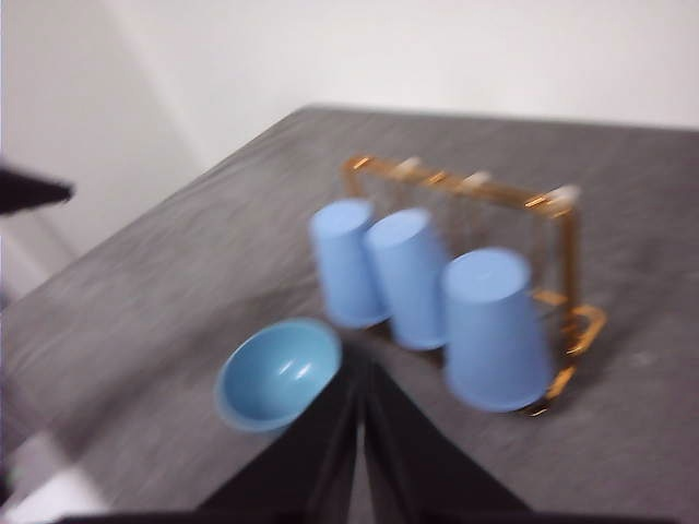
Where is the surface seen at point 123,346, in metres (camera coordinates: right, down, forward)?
(-0.306, 0.113, 0.646)

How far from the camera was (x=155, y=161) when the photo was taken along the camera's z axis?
156.0cm

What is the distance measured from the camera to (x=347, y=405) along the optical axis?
98mm

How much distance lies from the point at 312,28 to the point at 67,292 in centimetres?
65.7

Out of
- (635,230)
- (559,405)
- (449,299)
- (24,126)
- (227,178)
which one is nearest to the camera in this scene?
(449,299)

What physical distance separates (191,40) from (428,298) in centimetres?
114.4

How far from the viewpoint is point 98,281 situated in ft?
2.594

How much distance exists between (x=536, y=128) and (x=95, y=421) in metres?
0.716

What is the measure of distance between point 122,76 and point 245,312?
112.8cm

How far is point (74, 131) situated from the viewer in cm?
138.0

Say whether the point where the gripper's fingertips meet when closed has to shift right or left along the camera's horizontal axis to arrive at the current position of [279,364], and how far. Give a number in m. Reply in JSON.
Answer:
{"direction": "left", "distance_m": 0.083}

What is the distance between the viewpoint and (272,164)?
0.940 meters

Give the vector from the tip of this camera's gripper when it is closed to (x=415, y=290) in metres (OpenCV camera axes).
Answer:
(0.048, -0.004, 0.296)

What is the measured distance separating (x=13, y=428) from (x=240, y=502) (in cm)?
67.0

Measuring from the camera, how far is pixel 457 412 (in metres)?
0.438

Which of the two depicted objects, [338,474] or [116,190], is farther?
[116,190]

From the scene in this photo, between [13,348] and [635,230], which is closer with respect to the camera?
[635,230]

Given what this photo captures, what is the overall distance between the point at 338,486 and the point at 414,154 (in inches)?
29.70

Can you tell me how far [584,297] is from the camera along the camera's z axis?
49.0 centimetres

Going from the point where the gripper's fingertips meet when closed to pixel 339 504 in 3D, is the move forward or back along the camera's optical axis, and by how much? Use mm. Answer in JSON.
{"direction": "back", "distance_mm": 27}

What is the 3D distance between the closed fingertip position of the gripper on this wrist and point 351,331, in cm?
42.9

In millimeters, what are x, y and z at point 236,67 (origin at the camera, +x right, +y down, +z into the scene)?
(-300, -478, 1220)

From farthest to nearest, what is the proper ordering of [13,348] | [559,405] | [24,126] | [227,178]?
[24,126] > [227,178] > [13,348] > [559,405]

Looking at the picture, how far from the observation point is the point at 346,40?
36.95 inches

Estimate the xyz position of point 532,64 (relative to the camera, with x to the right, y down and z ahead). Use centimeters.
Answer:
(25.8, -29.0, 73.3)

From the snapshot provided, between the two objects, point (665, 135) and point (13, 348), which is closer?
point (665, 135)

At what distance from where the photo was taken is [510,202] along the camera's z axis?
14.30 inches
